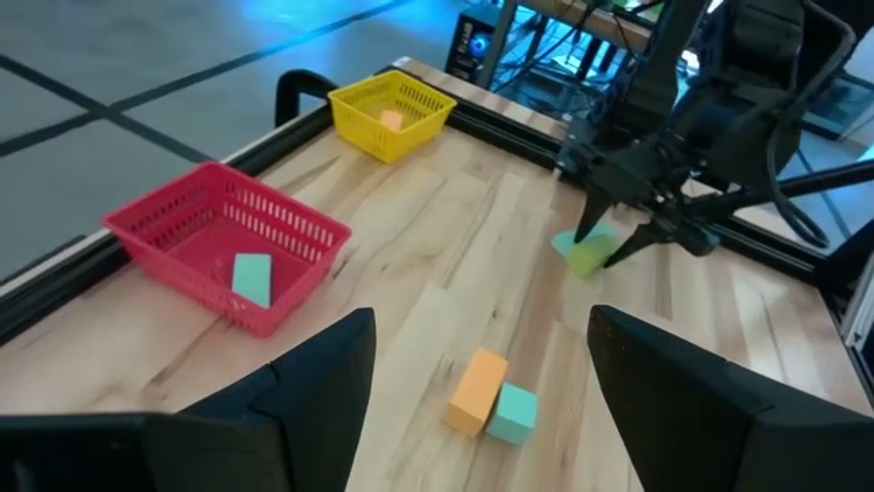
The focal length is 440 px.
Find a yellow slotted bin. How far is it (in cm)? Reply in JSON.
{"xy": [392, 90], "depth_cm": 66.2}
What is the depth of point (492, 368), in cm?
35.6
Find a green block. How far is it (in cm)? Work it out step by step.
Pixel: (514, 417)
Opposite edges: (505, 441), (523, 389)
Apparent size = √((523 - 505)² + (441 - 389)²) = 55 px
Physical size ≈ 4.1 cm
Distance from the camera = focal length × physical size / apparent size = 440 × 4.1 / 55 = 32.8 cm
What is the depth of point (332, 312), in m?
0.39
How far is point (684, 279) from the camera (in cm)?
56.7
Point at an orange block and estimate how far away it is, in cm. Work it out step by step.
Pixel: (471, 402)
Opposite edges: (459, 431), (495, 354)
Apparent size = √((495 - 459)² + (431 - 354)²) = 85 px
Physical size ≈ 6.6 cm
Distance from the camera = focal length × physical size / apparent size = 440 × 6.6 / 85 = 34.2 cm
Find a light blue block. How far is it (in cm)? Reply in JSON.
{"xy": [563, 241], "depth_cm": 53.1}
